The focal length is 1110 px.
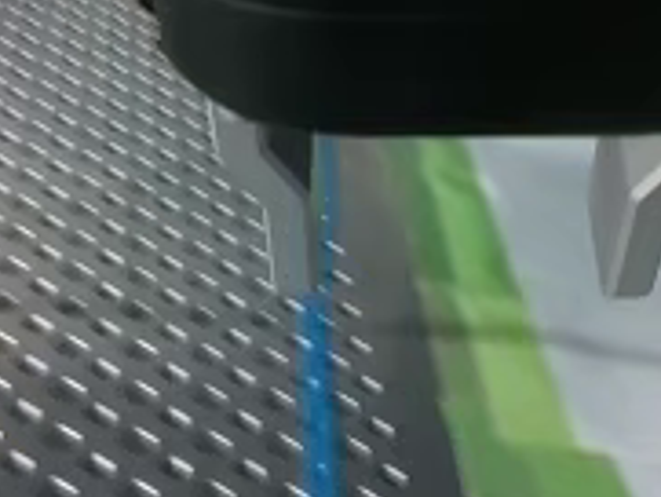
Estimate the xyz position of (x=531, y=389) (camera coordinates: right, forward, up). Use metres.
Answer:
(0.065, 0.359, -0.046)

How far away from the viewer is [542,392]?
35.9 centimetres

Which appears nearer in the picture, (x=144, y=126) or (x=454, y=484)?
(x=454, y=484)

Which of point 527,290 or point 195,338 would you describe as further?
point 527,290

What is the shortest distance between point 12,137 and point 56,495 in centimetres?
19.0

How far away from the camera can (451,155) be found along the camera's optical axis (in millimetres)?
501

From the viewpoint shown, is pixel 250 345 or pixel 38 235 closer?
pixel 250 345

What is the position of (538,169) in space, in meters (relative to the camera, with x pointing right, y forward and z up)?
(0.097, 0.515, 0.037)

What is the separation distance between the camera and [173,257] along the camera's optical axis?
382 mm

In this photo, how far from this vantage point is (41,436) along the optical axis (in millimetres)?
297

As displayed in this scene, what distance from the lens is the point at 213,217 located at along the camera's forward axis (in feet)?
1.35

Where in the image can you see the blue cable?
(323, 381)

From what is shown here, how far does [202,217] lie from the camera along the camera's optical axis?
41.0 cm

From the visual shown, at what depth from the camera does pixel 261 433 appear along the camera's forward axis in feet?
1.03

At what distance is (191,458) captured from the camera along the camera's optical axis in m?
0.30

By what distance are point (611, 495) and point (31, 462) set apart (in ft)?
0.54

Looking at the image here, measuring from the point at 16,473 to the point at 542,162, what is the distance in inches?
12.25

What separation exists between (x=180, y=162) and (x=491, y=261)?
0.420 ft
